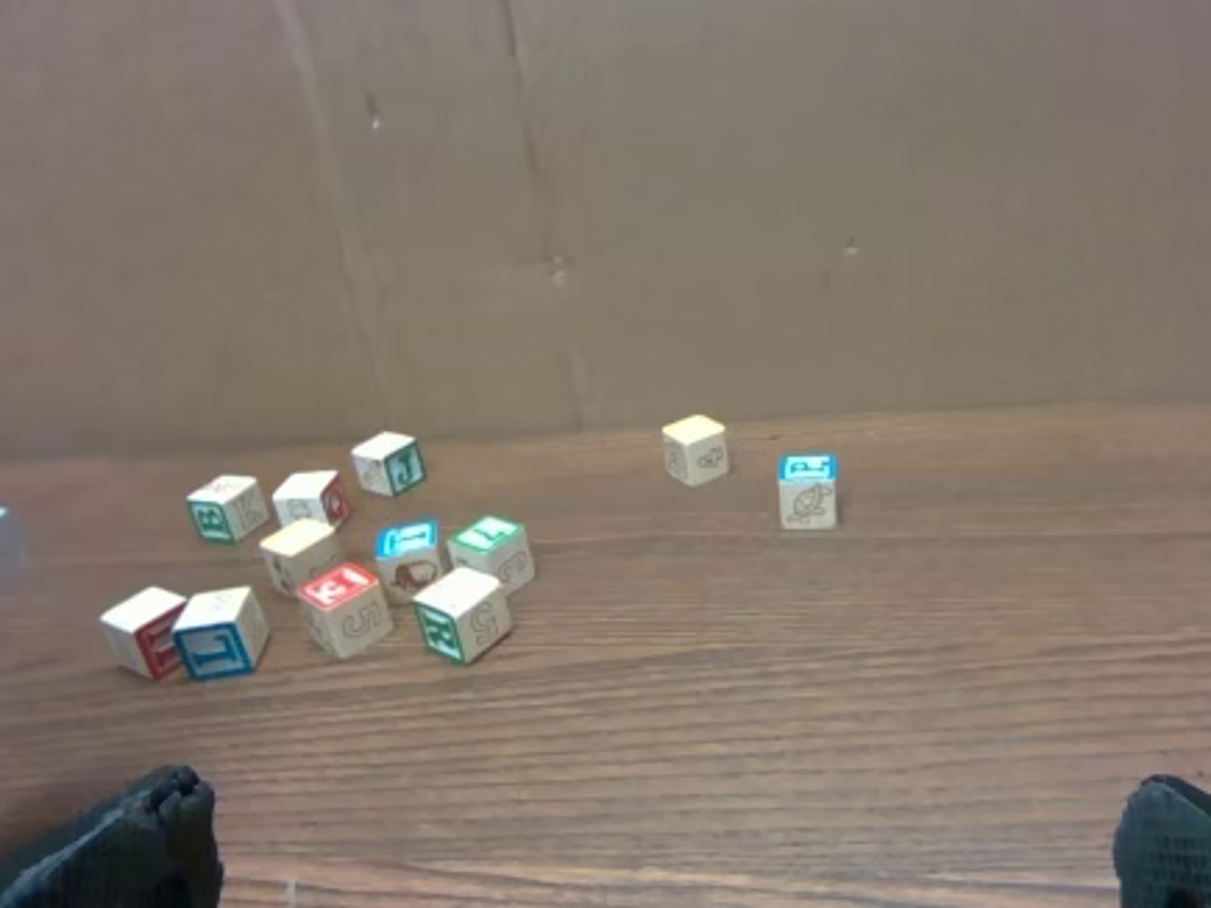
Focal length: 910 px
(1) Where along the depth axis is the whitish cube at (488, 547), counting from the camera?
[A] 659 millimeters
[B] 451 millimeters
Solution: B
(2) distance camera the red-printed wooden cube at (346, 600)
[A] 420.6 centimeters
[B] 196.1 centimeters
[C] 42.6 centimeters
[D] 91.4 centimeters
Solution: C
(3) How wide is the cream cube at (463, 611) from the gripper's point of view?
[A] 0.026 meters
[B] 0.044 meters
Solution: B
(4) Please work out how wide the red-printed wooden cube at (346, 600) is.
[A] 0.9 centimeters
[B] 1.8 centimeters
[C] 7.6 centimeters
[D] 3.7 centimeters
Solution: D
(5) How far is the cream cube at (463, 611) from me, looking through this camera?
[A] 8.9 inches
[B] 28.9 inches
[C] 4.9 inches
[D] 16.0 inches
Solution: D
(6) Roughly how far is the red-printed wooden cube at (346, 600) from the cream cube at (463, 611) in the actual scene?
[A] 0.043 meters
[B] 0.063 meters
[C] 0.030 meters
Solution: B
